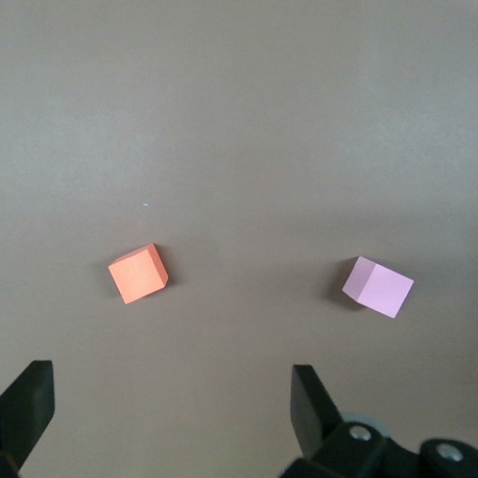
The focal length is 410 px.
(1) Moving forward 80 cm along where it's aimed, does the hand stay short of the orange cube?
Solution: No
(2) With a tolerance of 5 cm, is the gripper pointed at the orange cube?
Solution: No
